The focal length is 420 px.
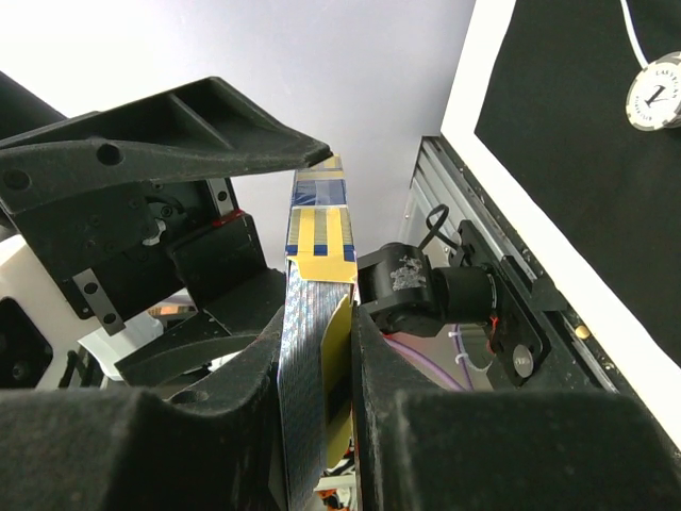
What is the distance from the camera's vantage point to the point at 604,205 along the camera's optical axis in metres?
0.31

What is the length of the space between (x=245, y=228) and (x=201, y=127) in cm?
7.9

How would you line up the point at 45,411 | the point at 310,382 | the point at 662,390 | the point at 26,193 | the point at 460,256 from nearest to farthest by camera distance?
1. the point at 45,411
2. the point at 310,382
3. the point at 26,193
4. the point at 662,390
5. the point at 460,256

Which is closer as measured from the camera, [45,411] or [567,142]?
[45,411]

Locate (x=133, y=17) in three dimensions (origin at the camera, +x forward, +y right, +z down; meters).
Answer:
(0.489, -0.249, -0.284)

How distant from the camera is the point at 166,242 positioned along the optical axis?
22.3cm

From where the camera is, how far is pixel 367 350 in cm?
9.9

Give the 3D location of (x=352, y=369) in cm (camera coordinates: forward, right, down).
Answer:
(10.5, 0.2, 2.8)

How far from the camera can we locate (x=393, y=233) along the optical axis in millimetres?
768

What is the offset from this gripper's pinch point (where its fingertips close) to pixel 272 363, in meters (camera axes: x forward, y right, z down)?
(-0.056, -0.010, 0.004)

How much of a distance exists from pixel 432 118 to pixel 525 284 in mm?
322

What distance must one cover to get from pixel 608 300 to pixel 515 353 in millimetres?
126

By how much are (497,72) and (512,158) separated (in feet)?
0.33

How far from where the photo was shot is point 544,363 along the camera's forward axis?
0.38 meters

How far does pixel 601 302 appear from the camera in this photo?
0.31m

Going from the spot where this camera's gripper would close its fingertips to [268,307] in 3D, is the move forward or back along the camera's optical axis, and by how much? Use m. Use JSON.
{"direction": "forward", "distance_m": 0.074}

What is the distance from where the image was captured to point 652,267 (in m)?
0.27

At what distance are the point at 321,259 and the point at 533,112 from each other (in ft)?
1.16

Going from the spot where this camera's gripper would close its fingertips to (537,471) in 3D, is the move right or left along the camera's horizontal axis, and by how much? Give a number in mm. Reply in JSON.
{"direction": "right", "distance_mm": 20}

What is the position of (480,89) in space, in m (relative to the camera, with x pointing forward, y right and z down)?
(0.479, 0.158, -0.193)

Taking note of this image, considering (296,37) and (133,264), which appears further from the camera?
(296,37)

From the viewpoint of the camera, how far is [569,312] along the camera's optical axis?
36.9 centimetres

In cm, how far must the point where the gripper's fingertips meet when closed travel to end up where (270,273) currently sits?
11.2

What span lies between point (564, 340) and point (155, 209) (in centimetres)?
33.8

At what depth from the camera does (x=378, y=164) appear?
2.192ft

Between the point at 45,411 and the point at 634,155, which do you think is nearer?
the point at 45,411

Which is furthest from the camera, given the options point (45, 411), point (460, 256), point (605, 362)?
point (460, 256)
